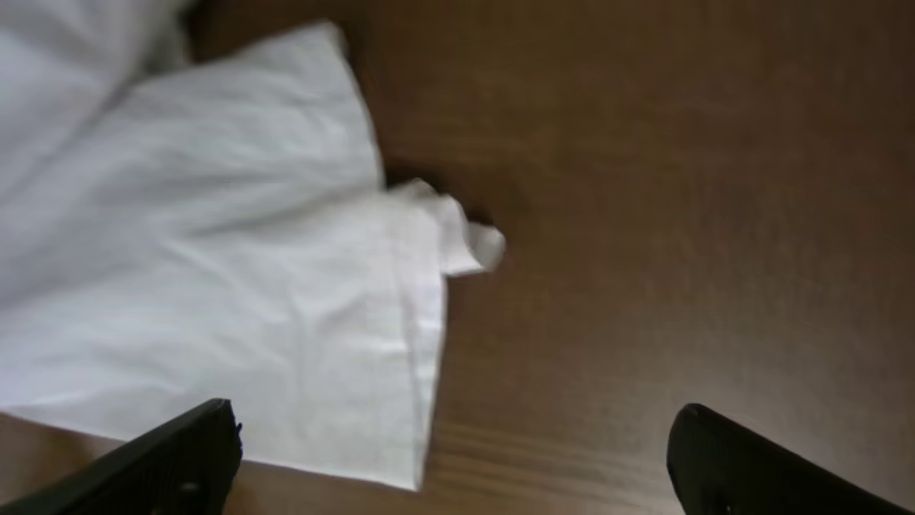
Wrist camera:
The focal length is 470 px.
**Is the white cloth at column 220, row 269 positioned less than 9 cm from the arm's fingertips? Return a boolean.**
false

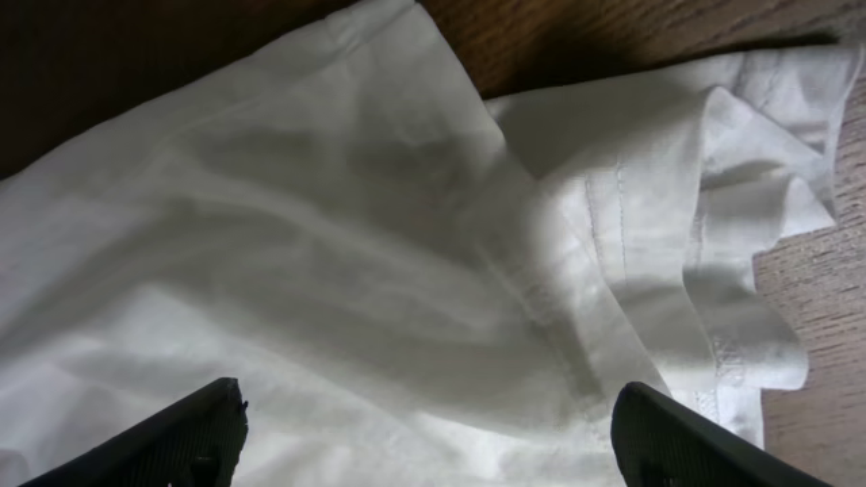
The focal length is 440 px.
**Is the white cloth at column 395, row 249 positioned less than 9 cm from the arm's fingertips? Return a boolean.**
true

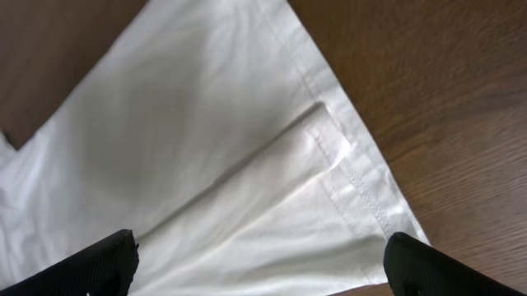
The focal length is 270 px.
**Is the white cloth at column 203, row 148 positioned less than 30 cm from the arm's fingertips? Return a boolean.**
true

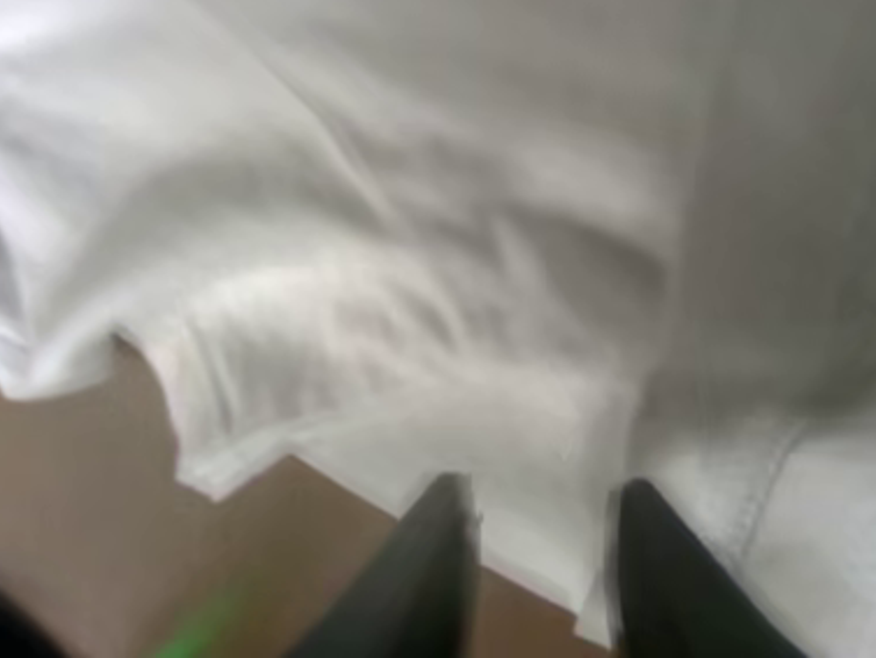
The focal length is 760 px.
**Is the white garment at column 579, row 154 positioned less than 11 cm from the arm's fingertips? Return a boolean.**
true

